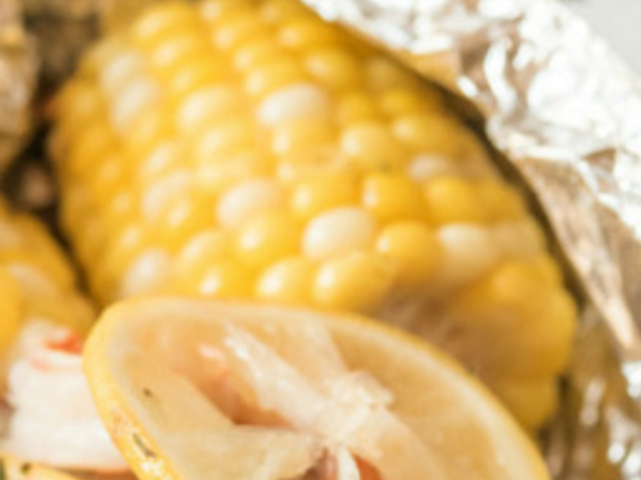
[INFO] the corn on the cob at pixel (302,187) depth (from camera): 0.38 m
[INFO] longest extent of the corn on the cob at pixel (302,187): 0.07 m
